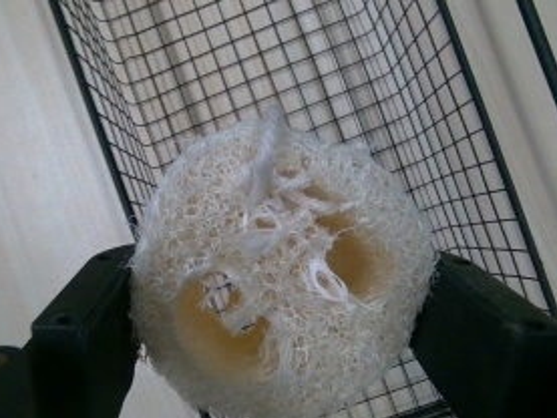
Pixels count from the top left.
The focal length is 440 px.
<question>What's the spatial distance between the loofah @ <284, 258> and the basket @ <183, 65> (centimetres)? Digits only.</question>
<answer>21.6</answer>
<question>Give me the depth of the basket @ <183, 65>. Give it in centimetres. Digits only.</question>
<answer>25.5</answer>
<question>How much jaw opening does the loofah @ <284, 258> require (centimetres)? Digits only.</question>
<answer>5.0</answer>
